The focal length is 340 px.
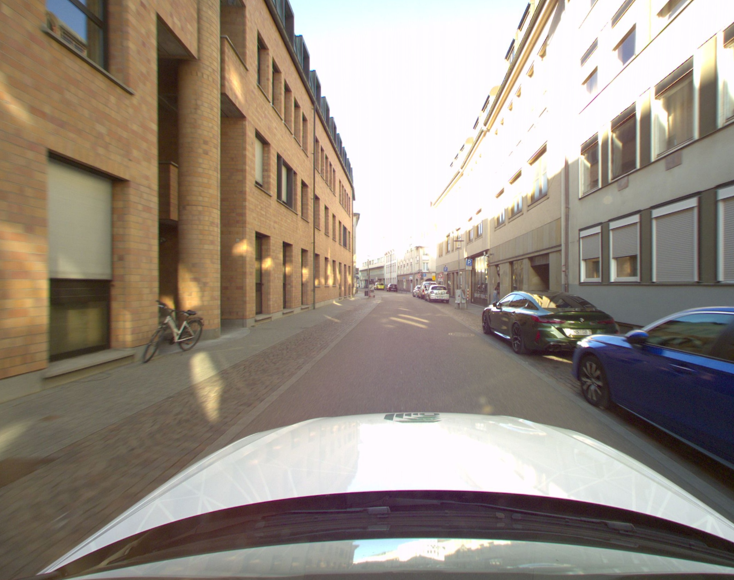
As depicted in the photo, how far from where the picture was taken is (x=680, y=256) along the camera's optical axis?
20.0 feet

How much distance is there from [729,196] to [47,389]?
438 inches

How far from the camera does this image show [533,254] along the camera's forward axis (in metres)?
14.5

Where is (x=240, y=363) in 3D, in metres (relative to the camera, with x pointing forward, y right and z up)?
(7.19, -2.48, -1.45)

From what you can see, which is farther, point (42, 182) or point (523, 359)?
point (523, 359)

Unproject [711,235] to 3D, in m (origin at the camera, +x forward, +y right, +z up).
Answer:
(5.41, 6.25, 0.97)

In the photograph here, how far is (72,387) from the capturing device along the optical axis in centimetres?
567

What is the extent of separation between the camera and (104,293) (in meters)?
6.93

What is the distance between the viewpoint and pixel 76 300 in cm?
630

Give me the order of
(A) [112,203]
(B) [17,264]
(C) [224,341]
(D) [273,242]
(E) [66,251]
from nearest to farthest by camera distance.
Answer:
(B) [17,264], (E) [66,251], (A) [112,203], (C) [224,341], (D) [273,242]

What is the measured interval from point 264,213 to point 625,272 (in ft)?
40.4

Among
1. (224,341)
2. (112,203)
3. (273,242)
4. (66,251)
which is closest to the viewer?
(66,251)

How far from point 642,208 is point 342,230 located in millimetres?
26970

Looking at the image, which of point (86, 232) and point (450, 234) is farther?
point (450, 234)

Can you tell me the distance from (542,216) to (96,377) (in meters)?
14.2

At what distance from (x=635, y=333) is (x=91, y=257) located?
8.32 metres

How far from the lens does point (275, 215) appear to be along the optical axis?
1500 centimetres

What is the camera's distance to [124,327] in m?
7.09

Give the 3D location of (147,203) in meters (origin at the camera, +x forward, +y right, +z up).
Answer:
(7.44, -4.38, 1.75)

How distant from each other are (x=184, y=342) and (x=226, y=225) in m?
5.54

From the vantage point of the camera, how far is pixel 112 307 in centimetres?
709

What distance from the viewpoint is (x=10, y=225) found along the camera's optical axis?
16.4 feet

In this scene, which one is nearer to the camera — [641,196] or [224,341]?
[641,196]
